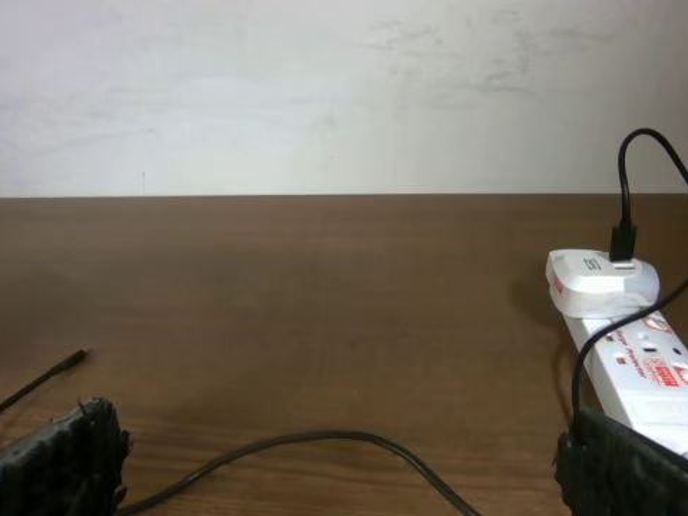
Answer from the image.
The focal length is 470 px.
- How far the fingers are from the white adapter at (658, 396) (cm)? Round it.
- 27 cm.
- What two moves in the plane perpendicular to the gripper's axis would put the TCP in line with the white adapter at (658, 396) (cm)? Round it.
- Right 19 cm, down 12 cm.
